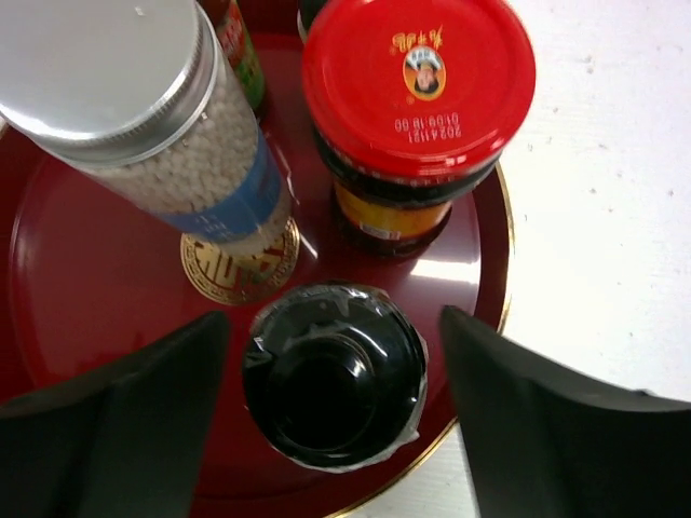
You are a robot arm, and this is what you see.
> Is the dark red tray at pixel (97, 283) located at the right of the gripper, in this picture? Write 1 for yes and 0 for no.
0
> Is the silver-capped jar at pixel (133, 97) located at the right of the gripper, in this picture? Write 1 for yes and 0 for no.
0
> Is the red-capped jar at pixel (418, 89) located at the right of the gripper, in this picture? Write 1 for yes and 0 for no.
1
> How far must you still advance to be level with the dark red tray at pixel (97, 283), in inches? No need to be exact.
3 inches
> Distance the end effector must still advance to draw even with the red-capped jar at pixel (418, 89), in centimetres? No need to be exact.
3 centimetres
